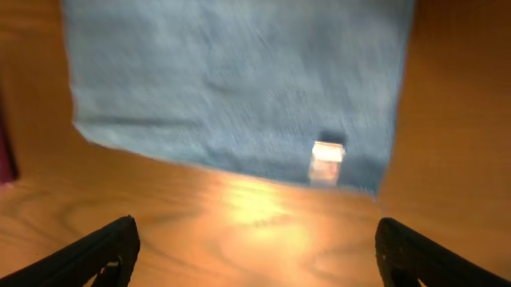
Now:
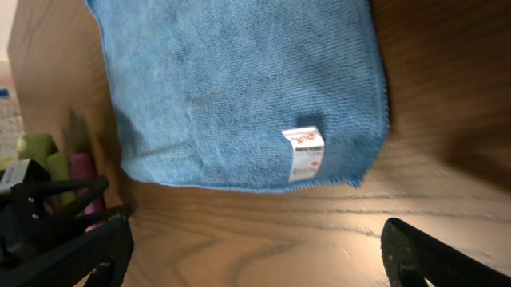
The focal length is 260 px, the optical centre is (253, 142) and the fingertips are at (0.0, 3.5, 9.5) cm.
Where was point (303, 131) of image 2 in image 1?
[330, 145]
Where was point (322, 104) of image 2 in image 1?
[350, 127]
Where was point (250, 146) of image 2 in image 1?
[270, 142]
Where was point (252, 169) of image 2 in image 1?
[268, 161]
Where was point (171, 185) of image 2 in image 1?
[161, 158]
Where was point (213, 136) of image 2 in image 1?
[232, 125]
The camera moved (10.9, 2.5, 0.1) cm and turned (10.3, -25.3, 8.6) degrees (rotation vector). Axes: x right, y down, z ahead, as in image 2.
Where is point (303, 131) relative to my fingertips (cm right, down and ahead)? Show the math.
In image 1: (330, 145)
Lens distortion: small
Corrected for the turn = (330, 145) rotated by (-10.3, 25.3, -8.6) degrees = (492, 175)
Parallax in x = 492 - 303 = 189 px
Pixels from centre = 492 - 253 = 239 px
Depth = (focal length × move right - pixels from centre × move ahead) / parallax = (260 × 10.9 - 239 × 0.1) / 189 = (2834 - 23.9) / 189 = 2810.1 / 189 = 14.9 cm
Right of the camera = (x - centre x) × depth / focal length = (303 - 253) × 14.9 / 260 = 2.9 cm
Down from the camera = (y - centre y) × depth / focal length = (131 - 142) × 14.9 / 260 = -0.6 cm
Offset = (right, down, depth) - fingertips = (2.9, -0.6, 14.9) - (0.0, 3.5, 9.5) = (2.9, -4.1, 5.4) cm
Between the fingers? no
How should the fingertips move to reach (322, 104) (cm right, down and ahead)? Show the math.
In image 1: (350, 127)
Lens distortion: small
Corrected for the turn = (350, 127) rotated by (-10.3, 25.3, -8.6) degrees = (519, 147)
Parallax in x = 519 - 322 = 197 px
Pixels from centre = 519 - 253 = 266 px
Depth = (focal length × move right - pixels from centre × move ahead) / parallax = (260 × 10.9 - 266 × 0.1) / 197 = (2834 - 26.6) / 197 = 2807.4 / 197 = 14.3 cm
Right of the camera = (x - centre x) × depth / focal length = (322 - 253) × 14.3 / 260 = 3.8 cm
Down from the camera = (y - centre y) × depth / focal length = (104 - 142) × 14.3 / 260 = -2.1 cm
Offset = (right, down, depth) - fingertips = (3.8, -2.1, 14.3) - (0.0, 3.5, 9.5) = (3.8, -5.6, 4.8) cm
Between the fingers? no
